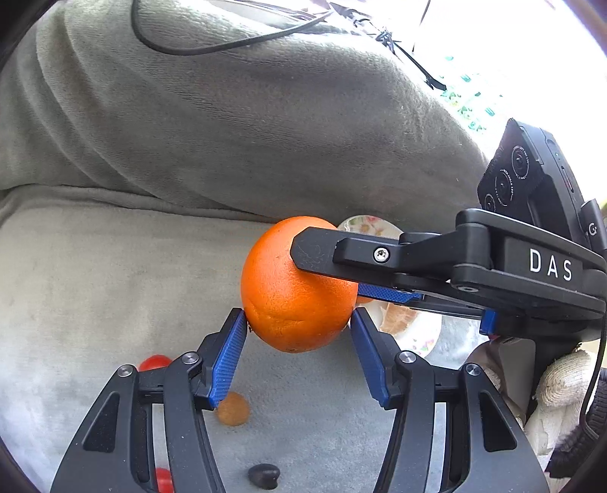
> Does the spot at pixel (x=236, y=404) or the spot at pixel (x=485, y=162) sit farther from the camera?
the spot at pixel (x=485, y=162)
> Does the spot at pixel (x=163, y=362) or the spot at pixel (x=206, y=261) sit farther from the camera?
the spot at pixel (x=206, y=261)
> Does the spot at pixel (x=250, y=307) or the spot at pixel (x=106, y=278) sit farther from the camera?
the spot at pixel (x=106, y=278)
